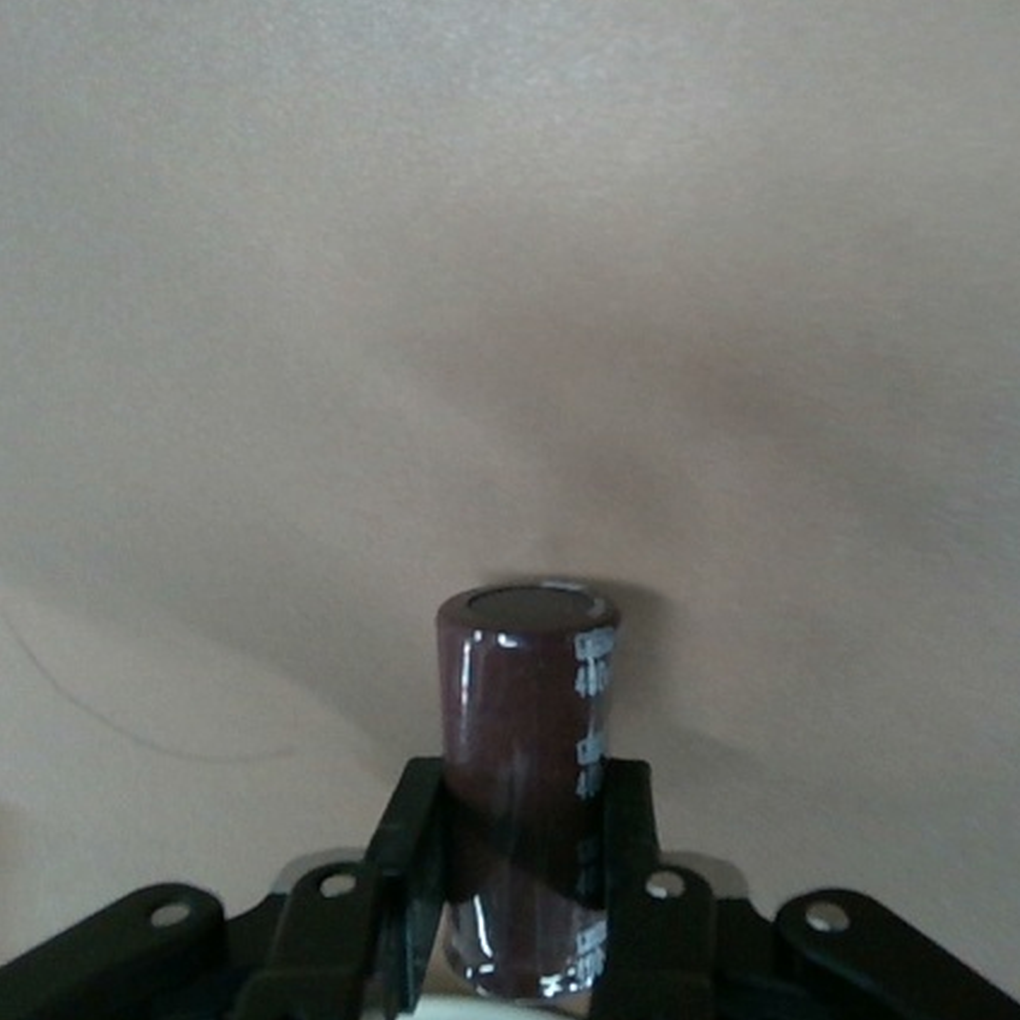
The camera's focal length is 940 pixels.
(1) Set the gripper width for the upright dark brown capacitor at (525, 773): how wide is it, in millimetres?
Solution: 24 millimetres
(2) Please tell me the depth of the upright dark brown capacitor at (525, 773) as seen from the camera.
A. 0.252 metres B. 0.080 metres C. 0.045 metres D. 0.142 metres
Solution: D
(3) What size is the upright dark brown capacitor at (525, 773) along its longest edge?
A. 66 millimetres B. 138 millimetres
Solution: A
